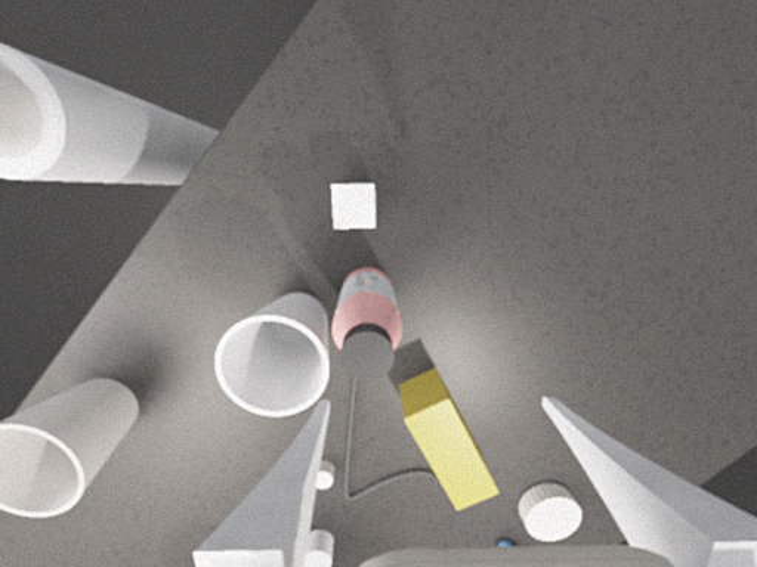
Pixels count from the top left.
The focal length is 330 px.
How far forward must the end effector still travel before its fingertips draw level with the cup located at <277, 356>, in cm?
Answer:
11.8 centimeters
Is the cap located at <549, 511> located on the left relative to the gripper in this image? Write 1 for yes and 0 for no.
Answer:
0
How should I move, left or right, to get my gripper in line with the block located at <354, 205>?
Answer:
left
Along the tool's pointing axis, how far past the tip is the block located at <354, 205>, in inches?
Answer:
4.0 inches
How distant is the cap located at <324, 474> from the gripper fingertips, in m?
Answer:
0.234 meters
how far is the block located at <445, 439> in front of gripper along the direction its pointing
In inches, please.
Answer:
3.9 inches
